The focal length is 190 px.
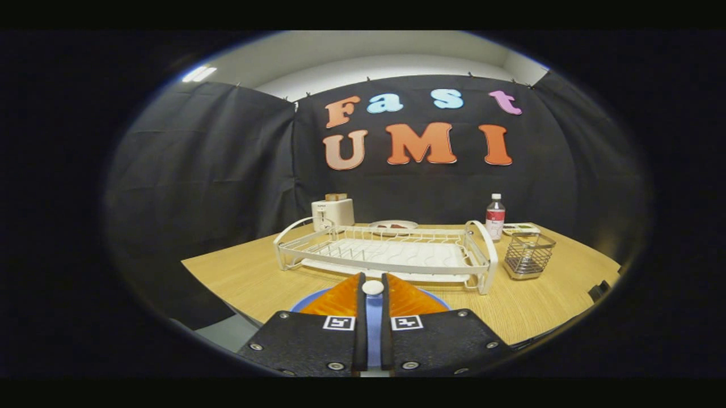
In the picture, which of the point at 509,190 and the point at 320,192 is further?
the point at 320,192

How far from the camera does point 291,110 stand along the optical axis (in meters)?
1.088

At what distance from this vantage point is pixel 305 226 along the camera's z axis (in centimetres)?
88.9

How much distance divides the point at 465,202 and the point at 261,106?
1.355 m

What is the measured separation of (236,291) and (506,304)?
1.647ft

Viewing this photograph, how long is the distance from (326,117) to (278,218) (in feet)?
2.605

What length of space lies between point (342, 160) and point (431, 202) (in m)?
0.560

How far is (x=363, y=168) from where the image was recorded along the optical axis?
98.3 cm

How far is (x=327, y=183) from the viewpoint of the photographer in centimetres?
108.2

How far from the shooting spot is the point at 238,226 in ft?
2.787

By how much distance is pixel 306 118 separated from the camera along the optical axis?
1.076 meters

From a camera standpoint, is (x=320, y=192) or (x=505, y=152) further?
(x=320, y=192)

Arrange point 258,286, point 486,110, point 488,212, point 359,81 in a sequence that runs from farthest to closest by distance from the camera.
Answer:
point 359,81 > point 486,110 > point 488,212 > point 258,286

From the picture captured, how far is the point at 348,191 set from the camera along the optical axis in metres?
1.038

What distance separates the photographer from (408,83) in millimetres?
805

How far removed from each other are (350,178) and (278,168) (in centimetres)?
48.7

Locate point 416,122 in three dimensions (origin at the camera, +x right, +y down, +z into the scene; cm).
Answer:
(25.7, -53.4, 83.8)

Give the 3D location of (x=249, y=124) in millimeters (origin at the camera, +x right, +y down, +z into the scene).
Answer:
(-691, -586, 817)

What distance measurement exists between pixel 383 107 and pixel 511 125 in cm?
72.5

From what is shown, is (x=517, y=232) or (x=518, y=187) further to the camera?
(x=518, y=187)

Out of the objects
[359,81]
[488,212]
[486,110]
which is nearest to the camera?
[488,212]

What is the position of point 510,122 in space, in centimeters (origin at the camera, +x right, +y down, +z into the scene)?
(75.7, -54.2, 64.1)

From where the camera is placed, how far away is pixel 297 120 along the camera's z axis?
3.630 feet
